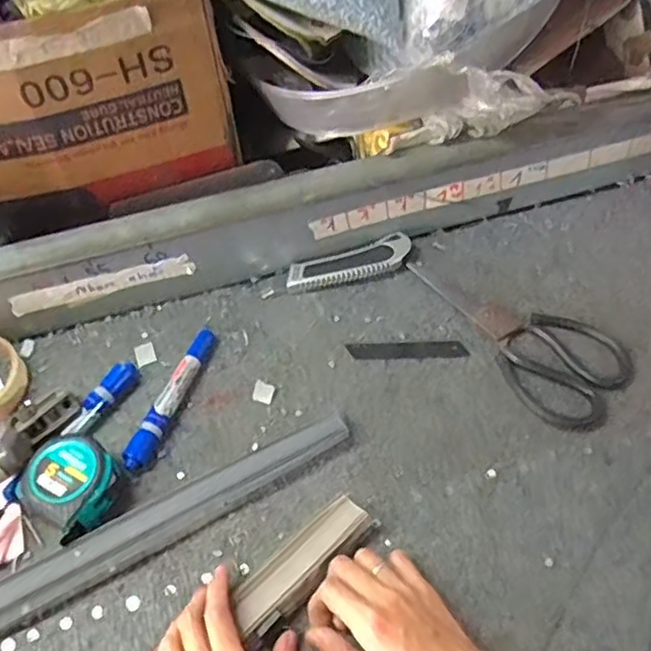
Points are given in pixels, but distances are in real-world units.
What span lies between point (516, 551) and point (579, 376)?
0.16m

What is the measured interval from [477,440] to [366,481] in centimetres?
9.5

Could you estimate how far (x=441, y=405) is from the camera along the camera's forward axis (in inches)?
21.17

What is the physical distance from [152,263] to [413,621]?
353 millimetres

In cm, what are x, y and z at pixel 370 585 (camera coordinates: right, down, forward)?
(2.8, 16.5, 41.7)

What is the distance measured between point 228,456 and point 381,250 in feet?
0.78

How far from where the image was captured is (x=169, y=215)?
1.821 feet

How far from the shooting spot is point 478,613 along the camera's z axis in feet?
1.43

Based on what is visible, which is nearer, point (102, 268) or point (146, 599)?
point (146, 599)

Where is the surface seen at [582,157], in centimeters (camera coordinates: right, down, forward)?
(24.2, -15.8, 62.0)

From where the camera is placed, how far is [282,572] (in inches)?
17.37

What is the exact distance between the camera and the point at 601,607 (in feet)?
1.44

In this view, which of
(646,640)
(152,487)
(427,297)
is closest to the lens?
(646,640)

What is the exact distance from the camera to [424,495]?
1.607ft

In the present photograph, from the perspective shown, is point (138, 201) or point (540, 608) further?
point (138, 201)

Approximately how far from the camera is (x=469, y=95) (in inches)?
21.69

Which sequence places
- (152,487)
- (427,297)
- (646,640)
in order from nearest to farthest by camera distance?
1. (646,640)
2. (152,487)
3. (427,297)

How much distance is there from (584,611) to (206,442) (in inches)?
11.71

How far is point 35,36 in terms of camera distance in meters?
0.47

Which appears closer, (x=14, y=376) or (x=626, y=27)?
(x=14, y=376)

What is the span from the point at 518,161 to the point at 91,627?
20.46 inches

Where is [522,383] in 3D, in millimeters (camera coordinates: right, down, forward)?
(162, 48, 541)

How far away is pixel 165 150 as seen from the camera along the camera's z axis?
595mm
